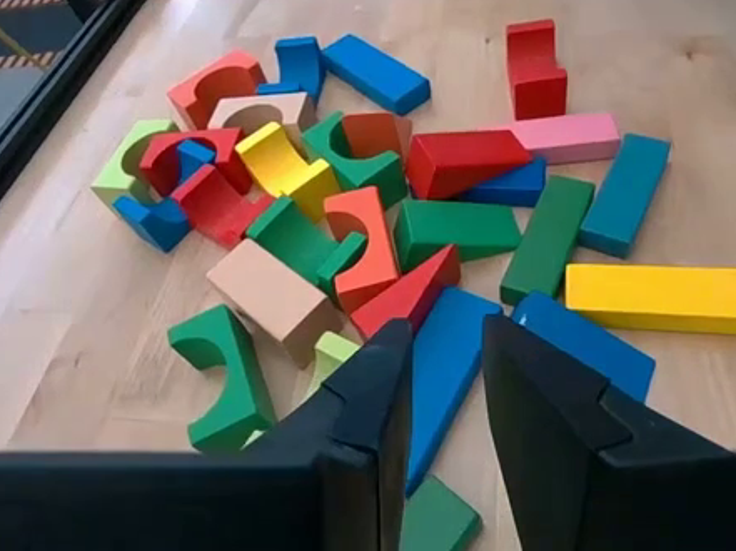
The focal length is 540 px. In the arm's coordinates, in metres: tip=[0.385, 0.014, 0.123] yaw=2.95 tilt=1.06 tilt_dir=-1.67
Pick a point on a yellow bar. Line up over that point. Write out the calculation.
Yellow bar: pixel (635, 298)
Going straight down, the gripper lands at: (477, 510)
Error right in the picture ≈ 0.076 m
Error up in the picture ≈ 0.081 m
Picture right, in the arm's axes = (cos(yaw), sin(yaw)) = (cos(2.95), sin(2.95)) = (-0.982, 0.190)
Picture up, in the arm's axes = (-sin(yaw), cos(yaw)) = (-0.190, -0.982)
Move = error right * picture right + error up * picture up = 0.076 * (-0.982, 0.190) + 0.081 * (-0.190, -0.982) = (-0.090, -0.065) m
Goal = tip + move = (0.385, 0.014) + (-0.090, -0.065) = (0.295, -0.051) m
Distance to move = sqrt((-0.090)^2 + (-0.065)^2) = 0.111 m
Already lined up (within 0.02 m)? 0.111 >= 0.02, so no
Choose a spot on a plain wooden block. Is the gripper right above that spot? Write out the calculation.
Plain wooden block: pixel (264, 289)
Going straight down, the gripper lands at: (477, 510)
Error right in the picture ≈ -0.089 m
Error up in the picture ≈ 0.095 m
Picture right, in the arm's axes = (cos(yaw), sin(yaw)) = (cos(2.95), sin(2.95)) = (-0.982, 0.190)
Picture up, in the arm's axes = (-sin(yaw), cos(yaw)) = (-0.190, -0.982)
Move = error right * picture right + error up * picture up = -0.089 * (-0.982, 0.190) + 0.095 * (-0.190, -0.982) = (0.069, -0.110) m
Goal = tip + move = (0.385, 0.014) + (0.069, -0.110) = (0.454, -0.096) m
Distance to move = sqrt(0.069^2 + (-0.110)^2) = 0.130 m
Lined up (within 0.02 m)? 0.130 >= 0.02, so no
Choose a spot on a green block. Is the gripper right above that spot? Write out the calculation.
Green block: pixel (534, 272)
Going straight down, the gripper lands at: (477, 510)
Error right in the picture ≈ 0.036 m
Error up in the picture ≈ 0.100 m
Picture right, in the arm's axes = (cos(yaw), sin(yaw)) = (cos(2.95), sin(2.95)) = (-0.982, 0.190)
Picture up, in the arm's axes = (-sin(yaw), cos(yaw)) = (-0.190, -0.982)
Move = error right * picture right + error up * picture up = 0.036 * (-0.982, 0.190) + 0.100 * (-0.190, -0.982) = (-0.054, -0.091) m
Goal = tip + move = (0.385, 0.014) + (-0.054, -0.091) = (0.331, -0.077) m
Distance to move = sqrt((-0.054)^2 + (-0.091)^2) = 0.106 m
Lined up (within 0.02 m)? 0.106 >= 0.02, so no
